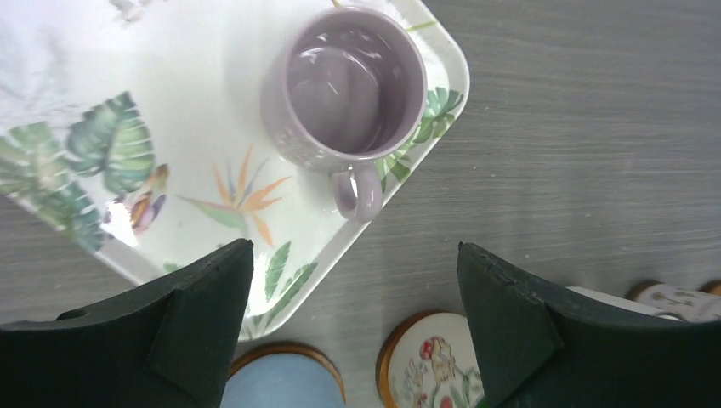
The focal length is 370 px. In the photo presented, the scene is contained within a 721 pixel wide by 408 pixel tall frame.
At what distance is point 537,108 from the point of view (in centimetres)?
36.4

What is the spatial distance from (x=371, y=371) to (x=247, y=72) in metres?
0.27

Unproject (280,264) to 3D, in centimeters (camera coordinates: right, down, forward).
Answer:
(-6.4, 4.7, 29.4)

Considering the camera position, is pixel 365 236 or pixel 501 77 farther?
pixel 501 77

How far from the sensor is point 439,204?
33.8 centimetres

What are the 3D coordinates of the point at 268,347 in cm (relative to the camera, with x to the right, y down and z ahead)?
(-7.5, 11.5, 29.8)

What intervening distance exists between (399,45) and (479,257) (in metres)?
0.16

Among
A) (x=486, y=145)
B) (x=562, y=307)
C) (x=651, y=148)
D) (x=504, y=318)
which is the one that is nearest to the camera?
(x=562, y=307)

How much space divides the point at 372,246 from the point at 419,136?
105 mm

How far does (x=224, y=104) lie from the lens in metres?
0.27

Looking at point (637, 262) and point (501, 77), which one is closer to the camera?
point (501, 77)

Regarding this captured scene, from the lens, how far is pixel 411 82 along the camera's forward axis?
0.794ft

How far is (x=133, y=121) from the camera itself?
0.843 ft

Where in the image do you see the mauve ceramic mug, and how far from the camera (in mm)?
[353,85], 300 mm

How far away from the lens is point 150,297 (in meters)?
0.09

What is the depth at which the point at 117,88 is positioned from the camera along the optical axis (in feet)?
0.83

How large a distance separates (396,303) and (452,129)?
16.6 centimetres

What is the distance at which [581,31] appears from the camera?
37.5 cm

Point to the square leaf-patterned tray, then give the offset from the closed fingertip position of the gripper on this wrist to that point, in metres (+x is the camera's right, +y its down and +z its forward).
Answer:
(170, 212), offset (-0.137, -0.013, 0.119)
